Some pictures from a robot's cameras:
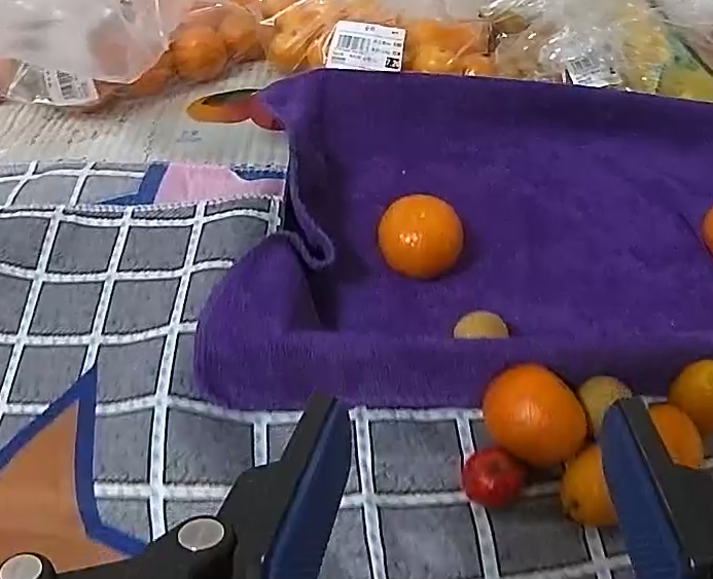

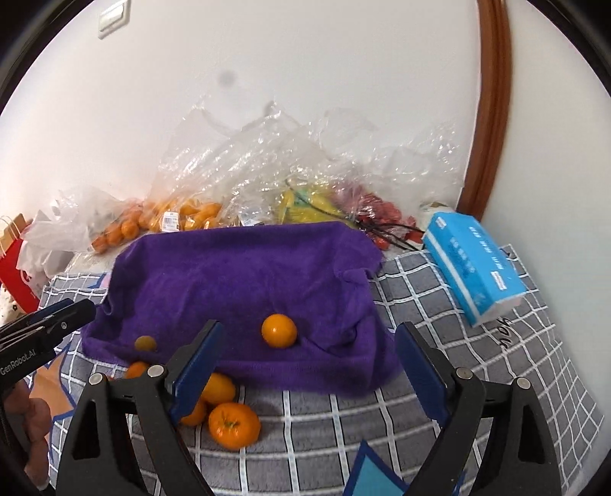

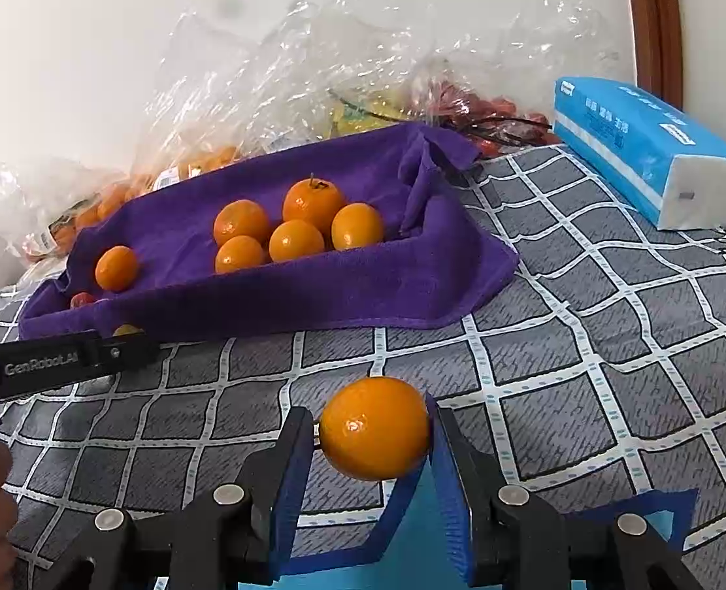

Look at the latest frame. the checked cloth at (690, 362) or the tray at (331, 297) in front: the checked cloth
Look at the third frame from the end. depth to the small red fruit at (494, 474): 23 cm
